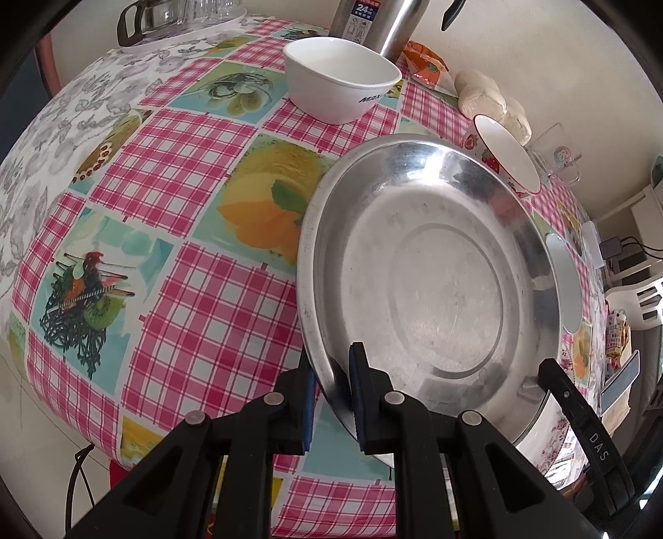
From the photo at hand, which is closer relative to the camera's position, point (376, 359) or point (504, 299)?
point (376, 359)

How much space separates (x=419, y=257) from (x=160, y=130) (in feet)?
0.85

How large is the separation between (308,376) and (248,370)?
0.226 feet

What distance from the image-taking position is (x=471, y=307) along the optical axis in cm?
17.0

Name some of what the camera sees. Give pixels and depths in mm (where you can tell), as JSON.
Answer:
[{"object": "small white bowl", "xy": [340, 79]}, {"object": "strawberry bowl", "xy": [505, 153], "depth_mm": 238}, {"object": "steel plate", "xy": [431, 273], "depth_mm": 165}, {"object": "steel thermos jug", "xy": [372, 25]}]

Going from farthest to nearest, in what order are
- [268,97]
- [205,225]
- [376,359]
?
[268,97]
[205,225]
[376,359]

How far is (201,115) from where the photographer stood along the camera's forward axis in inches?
7.24

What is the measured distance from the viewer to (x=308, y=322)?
10.5cm

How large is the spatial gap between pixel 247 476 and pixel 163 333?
124mm

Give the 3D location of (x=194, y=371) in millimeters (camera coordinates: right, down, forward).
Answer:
(-83, 53, 133)

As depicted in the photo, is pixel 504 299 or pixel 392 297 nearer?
pixel 392 297

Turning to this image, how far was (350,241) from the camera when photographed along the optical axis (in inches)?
5.96

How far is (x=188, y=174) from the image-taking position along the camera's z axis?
0.17 metres

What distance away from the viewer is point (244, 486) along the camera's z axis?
1.68 inches

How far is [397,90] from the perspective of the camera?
0.27 meters

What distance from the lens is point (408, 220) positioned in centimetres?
16.9

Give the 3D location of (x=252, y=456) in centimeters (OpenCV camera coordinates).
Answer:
(-2.0, 4.4, 5.2)

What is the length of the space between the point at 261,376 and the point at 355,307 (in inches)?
2.80
